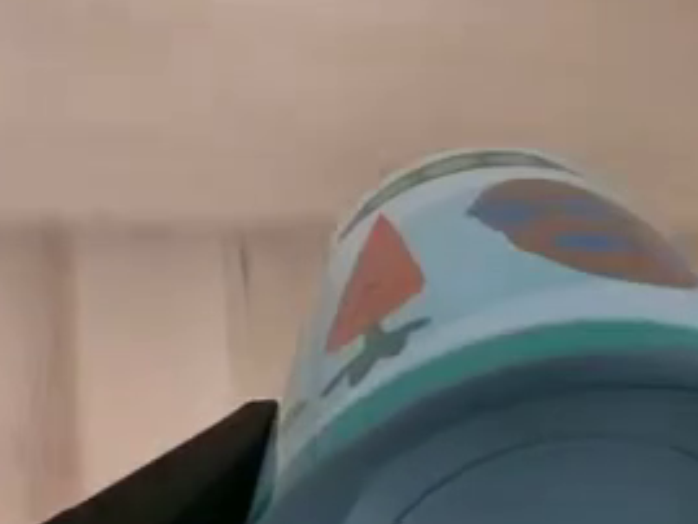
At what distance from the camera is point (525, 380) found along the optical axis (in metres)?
0.069

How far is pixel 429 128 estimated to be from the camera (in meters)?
0.187

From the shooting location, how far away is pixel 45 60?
0.629 ft

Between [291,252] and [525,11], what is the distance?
0.291 feet

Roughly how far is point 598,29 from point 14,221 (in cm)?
13.6

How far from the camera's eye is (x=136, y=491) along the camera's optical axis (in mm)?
79

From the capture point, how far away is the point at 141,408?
238 mm

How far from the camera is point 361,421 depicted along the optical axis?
0.071m

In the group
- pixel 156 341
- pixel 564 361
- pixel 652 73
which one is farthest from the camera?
pixel 156 341

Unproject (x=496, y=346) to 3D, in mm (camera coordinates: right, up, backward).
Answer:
(13, -7, -71)

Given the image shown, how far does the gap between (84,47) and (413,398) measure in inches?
5.80

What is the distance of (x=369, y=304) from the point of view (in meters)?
0.093

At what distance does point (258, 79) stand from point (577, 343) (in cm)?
13.4

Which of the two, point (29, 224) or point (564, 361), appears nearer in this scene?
point (564, 361)

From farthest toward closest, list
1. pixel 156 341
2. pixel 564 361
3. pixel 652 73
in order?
pixel 156 341 → pixel 652 73 → pixel 564 361

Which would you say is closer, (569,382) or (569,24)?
(569,382)

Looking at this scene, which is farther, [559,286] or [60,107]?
[60,107]

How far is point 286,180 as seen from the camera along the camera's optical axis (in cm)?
18.9

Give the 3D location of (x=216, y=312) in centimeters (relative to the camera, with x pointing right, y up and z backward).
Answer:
(-3.5, -1.4, -23.4)

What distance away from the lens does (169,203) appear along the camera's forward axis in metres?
0.192

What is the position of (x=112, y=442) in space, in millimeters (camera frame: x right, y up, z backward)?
(-64, -50, -239)

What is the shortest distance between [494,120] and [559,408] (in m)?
0.121
